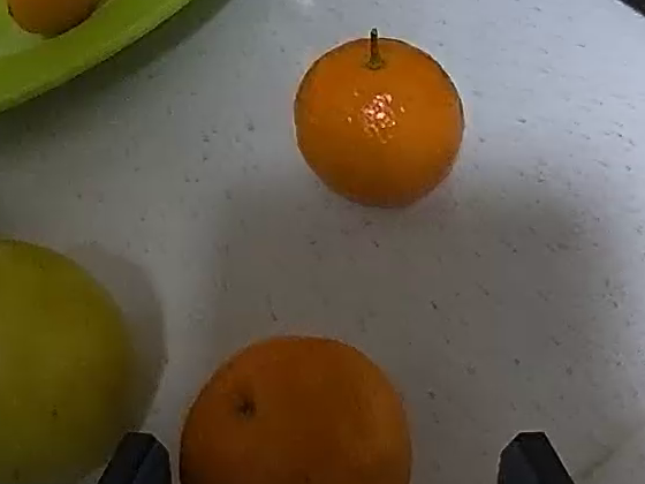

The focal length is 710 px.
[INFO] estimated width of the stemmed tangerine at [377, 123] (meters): 0.041
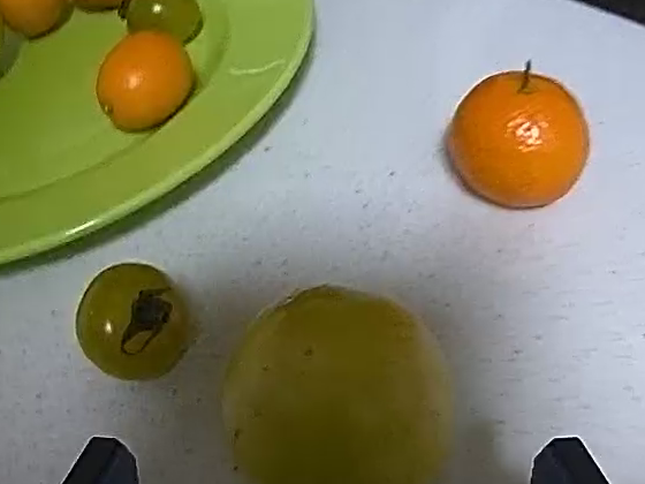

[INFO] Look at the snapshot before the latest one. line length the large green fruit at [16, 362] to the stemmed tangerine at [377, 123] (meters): 0.091
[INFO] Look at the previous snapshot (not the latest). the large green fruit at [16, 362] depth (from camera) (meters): 0.115
